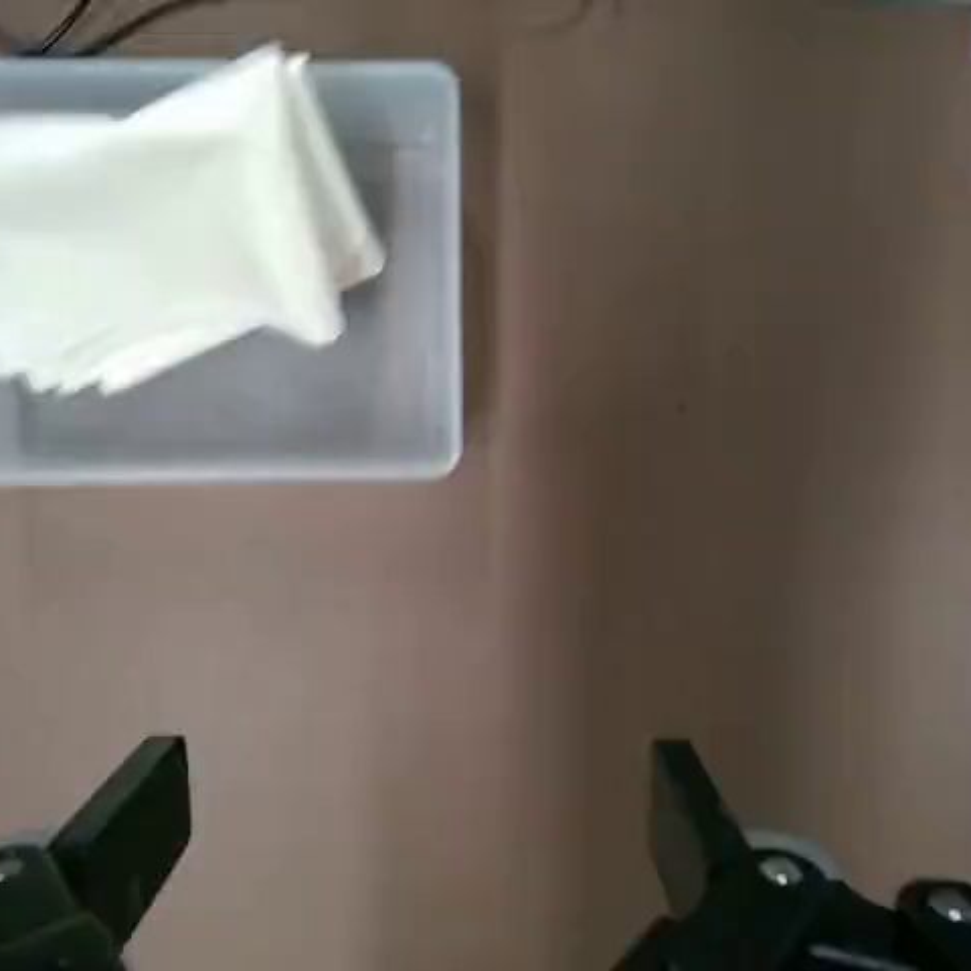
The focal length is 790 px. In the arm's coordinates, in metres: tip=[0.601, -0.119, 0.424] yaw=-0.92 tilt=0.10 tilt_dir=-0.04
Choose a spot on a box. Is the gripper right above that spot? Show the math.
Box: pixel (268, 409)
Going straight down, the gripper lands at: (430, 536)
Offset right in the picture ≈ -0.116 m
Offset up in the picture ≈ 0.093 m
Picture right, in the arm's axes = (cos(yaw), sin(yaw)) = (cos(-0.92), sin(-0.92)) = (0.606, -0.796)
Picture up, in the arm's axes = (-sin(yaw), cos(yaw)) = (0.796, 0.606)
Move = offset right × picture right + offset up × picture up = -0.116 × (0.606, -0.796) + 0.093 × (0.796, 0.606) = (0.004, 0.149) m
Goal = tip + move = (0.601, -0.119) + (0.004, 0.149) = (0.605, 0.030) m
Distance to move = √(0.004² + 0.149²) = 0.149 m
Lined up (within 0.02 m)? 0.149 ≥ 0.02, so no
